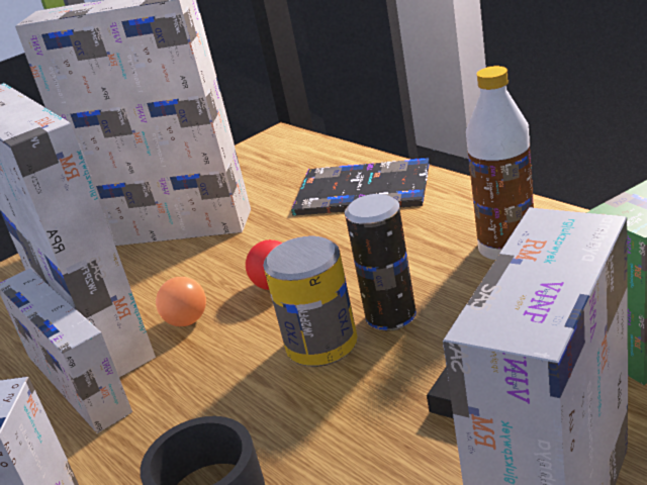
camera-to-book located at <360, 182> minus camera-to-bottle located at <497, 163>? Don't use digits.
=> Two hundred sixty-eight millimetres
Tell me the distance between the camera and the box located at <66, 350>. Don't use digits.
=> Seven hundred forty-seven millimetres
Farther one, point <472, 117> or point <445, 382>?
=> Point <472, 117>
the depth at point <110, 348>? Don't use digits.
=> Eight hundred forty-six millimetres
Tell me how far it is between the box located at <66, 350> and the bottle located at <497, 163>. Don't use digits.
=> Four hundred fifty-nine millimetres
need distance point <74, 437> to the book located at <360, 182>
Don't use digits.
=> Five hundred twelve millimetres
